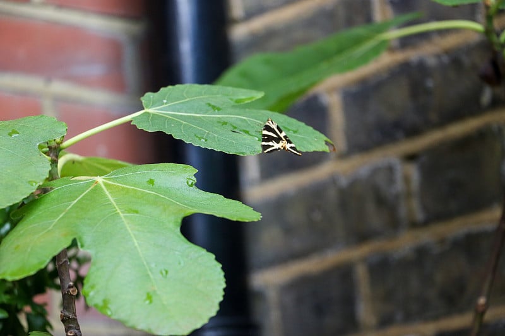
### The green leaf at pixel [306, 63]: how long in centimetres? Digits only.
19.4

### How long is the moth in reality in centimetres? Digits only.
2.9

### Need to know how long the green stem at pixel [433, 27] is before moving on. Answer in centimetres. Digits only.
9.2

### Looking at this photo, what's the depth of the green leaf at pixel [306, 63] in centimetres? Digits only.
82.5

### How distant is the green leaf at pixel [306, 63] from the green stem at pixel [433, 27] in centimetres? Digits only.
12.0

